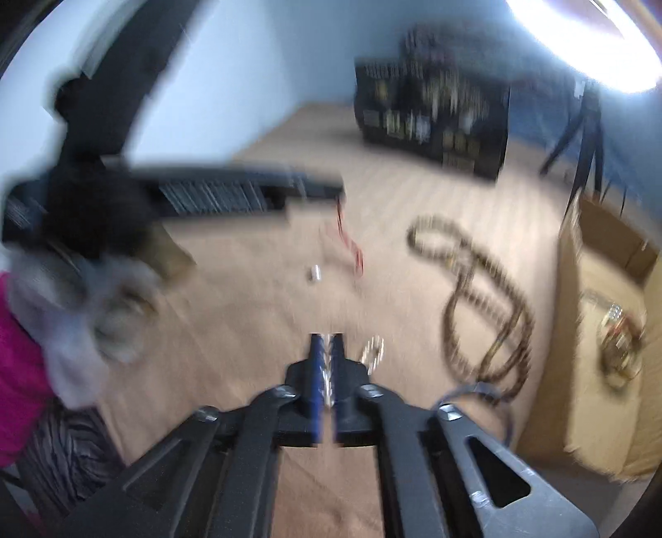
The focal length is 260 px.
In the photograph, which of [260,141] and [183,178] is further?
[260,141]

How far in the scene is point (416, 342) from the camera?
18.4cm

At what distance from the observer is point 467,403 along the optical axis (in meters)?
0.145

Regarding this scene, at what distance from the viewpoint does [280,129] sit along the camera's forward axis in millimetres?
504

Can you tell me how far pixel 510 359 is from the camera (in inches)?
6.01

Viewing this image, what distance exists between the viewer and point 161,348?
227 mm

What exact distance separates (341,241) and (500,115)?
0.259 meters

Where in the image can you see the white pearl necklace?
(375, 350)

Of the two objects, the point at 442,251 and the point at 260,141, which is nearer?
the point at 442,251

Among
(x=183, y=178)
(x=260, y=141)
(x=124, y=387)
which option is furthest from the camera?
(x=260, y=141)

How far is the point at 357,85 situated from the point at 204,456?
1.467 ft

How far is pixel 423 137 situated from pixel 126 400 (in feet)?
1.662

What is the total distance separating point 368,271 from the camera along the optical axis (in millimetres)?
233

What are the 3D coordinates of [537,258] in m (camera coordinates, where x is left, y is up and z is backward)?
(-0.222, 0.017, -0.199)

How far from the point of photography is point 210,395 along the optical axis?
0.621 ft

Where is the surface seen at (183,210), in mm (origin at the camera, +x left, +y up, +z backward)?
(44, 20, -67)

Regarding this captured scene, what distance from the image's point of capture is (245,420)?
0.064 m

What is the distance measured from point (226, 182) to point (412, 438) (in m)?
0.092
